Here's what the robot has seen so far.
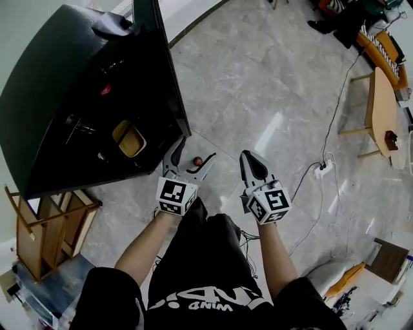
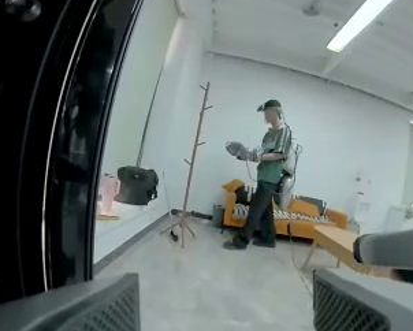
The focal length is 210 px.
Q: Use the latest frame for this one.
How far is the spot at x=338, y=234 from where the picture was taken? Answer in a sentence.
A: From where the picture was taken, the spot at x=338, y=234 is about 5 feet away.
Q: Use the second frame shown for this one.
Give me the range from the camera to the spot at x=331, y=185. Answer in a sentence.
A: The spot at x=331, y=185 lies at roughly 10 feet from the camera.
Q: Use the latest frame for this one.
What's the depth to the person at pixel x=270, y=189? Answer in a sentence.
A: The person at pixel x=270, y=189 is at a depth of 7 feet.
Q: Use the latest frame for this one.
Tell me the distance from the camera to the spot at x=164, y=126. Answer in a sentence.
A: Measured from the camera, the spot at x=164, y=126 is 7 feet away.
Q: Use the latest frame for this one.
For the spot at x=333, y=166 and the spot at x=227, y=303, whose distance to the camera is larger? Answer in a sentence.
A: Of the spot at x=333, y=166 and the spot at x=227, y=303, the camera is farther from the spot at x=333, y=166.
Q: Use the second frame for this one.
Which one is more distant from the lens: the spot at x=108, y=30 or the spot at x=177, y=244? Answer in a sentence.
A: Of the spot at x=108, y=30 and the spot at x=177, y=244, the one sitting further away is the spot at x=177, y=244.
